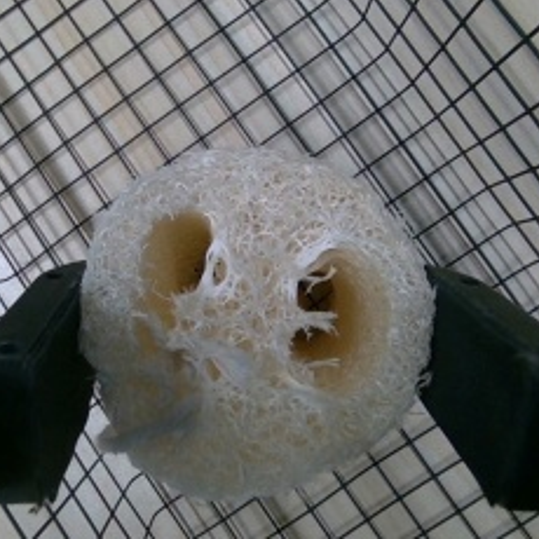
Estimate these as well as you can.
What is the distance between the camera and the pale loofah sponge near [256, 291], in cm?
7.8 centimetres
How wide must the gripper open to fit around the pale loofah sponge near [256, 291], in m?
0.057 metres
